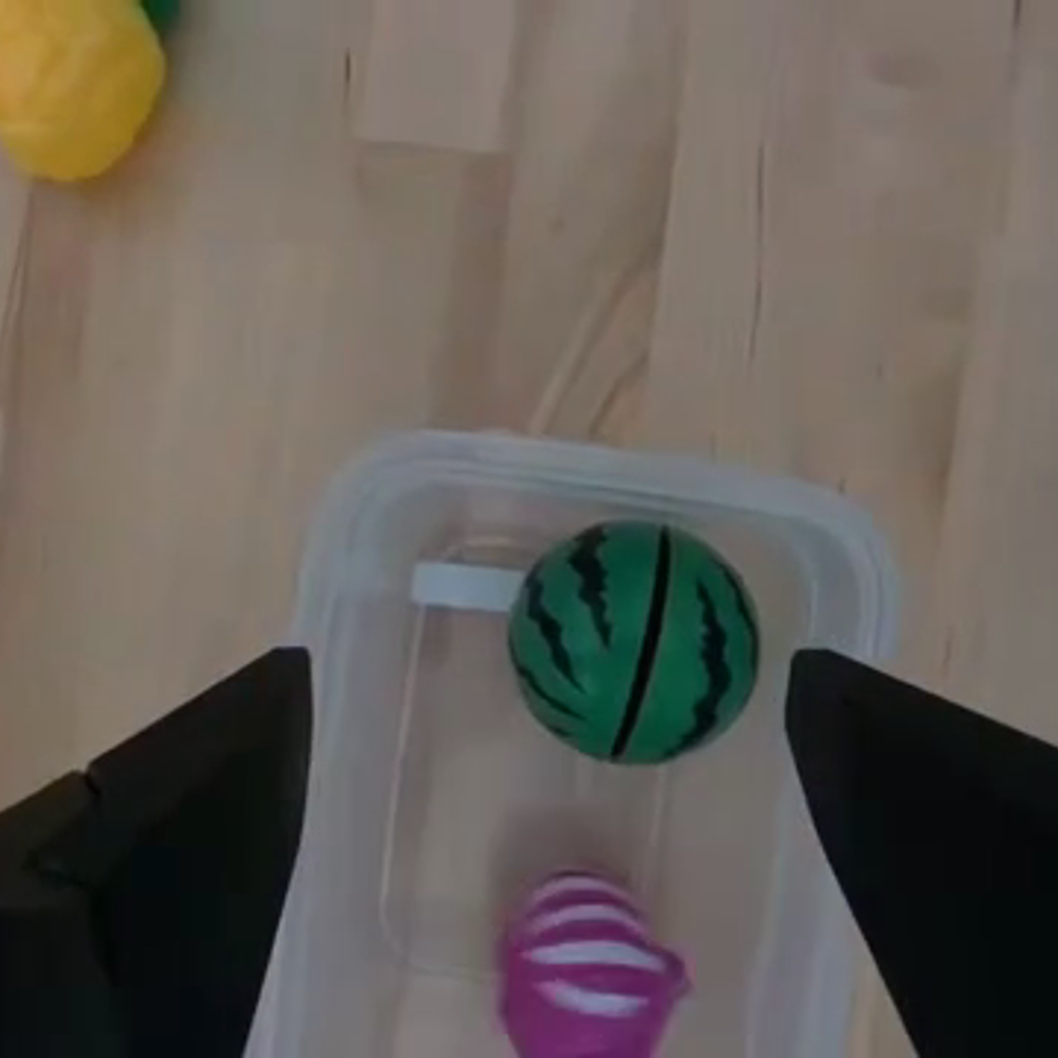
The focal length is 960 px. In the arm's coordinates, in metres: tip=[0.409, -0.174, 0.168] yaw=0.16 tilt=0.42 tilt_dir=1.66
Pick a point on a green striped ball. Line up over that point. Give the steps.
Green striped ball: pixel (630, 639)
Going straight down, the gripper lands at: (489, 646)
Error right in the picture ≈ 0.029 m
Error up in the picture ≈ 0.004 m
Picture right, in the arm's axes = (cos(yaw), sin(yaw)) = (cos(0.16), sin(0.16)) = (0.987, 0.159)
Picture up, in the arm's axes = (-sin(yaw), cos(yaw)) = (-0.159, 0.987)
Move = error right × picture right + error up × picture up = 0.029 × (0.987, 0.159) + 0.004 × (-0.159, 0.987) = (0.028, 0.009) m
Target = tip + move = (0.409, -0.174) + (0.028, 0.009) = (0.437, -0.165) m
Distance to move = √(0.028² + 0.009²) = 0.029 m
Lined up before moving (within 0.02 m)? 0.029 ≥ 0.02, so no
